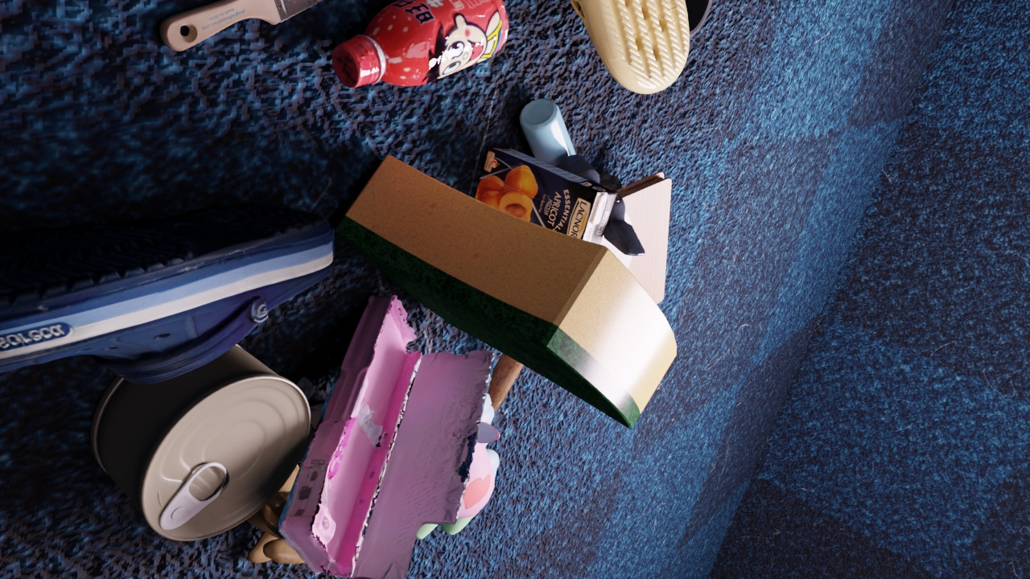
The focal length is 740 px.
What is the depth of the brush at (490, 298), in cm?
59.8
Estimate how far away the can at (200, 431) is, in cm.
52.4
